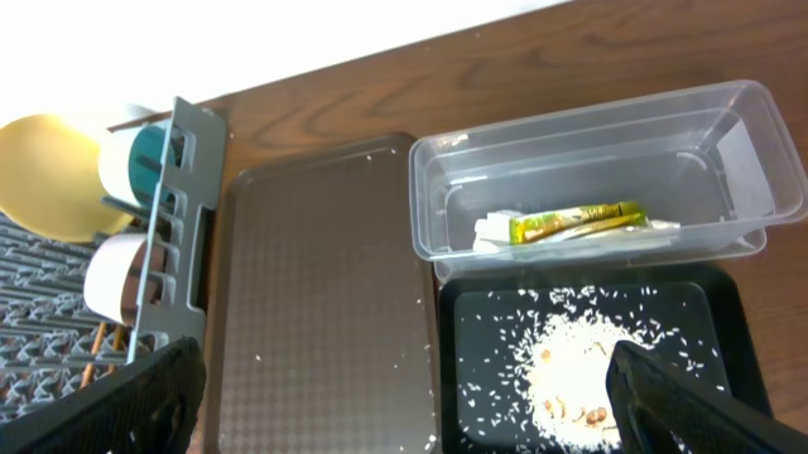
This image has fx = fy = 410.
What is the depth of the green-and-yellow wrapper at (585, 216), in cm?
40.1
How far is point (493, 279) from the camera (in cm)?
45.7
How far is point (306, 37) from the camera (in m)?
0.593
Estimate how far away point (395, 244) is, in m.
0.508
